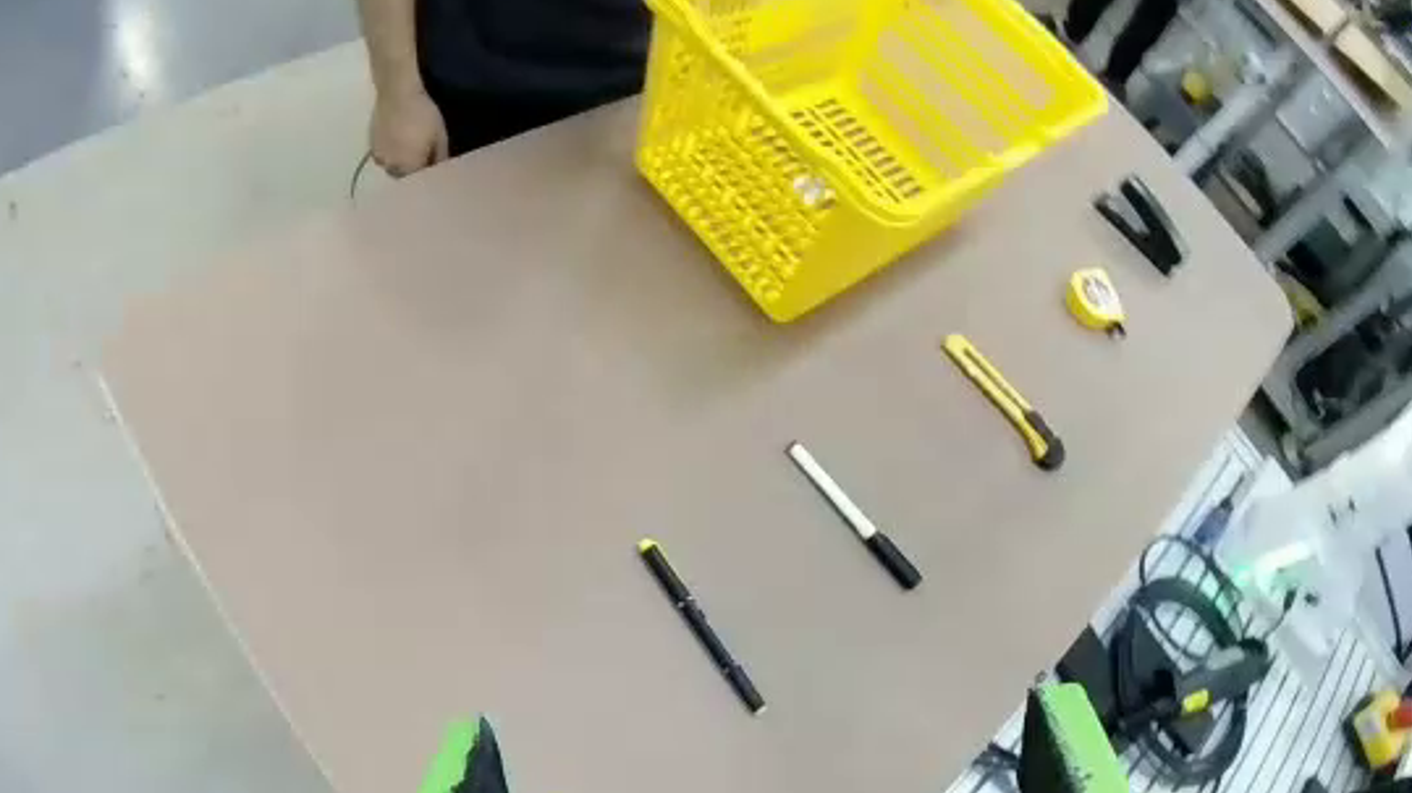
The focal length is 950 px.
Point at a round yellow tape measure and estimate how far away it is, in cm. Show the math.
Location: (1091, 299)
Endpoints: (1077, 270), (1109, 334)
Size in the image = √((1109 − 1077)² + (334 − 270)²) = 72 px
Real size ≈ 7.0 cm
Depth = focal length × real size / size in the image = 950 × 7.0 / 72 = 92.4 cm
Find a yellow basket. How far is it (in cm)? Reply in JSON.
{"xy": [847, 85], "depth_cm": 90.0}
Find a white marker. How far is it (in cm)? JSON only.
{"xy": [894, 561], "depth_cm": 67.2}
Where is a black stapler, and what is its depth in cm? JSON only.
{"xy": [1148, 229], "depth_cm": 97.1}
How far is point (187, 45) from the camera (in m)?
1.77
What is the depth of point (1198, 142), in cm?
204.1
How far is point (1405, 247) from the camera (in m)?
1.79
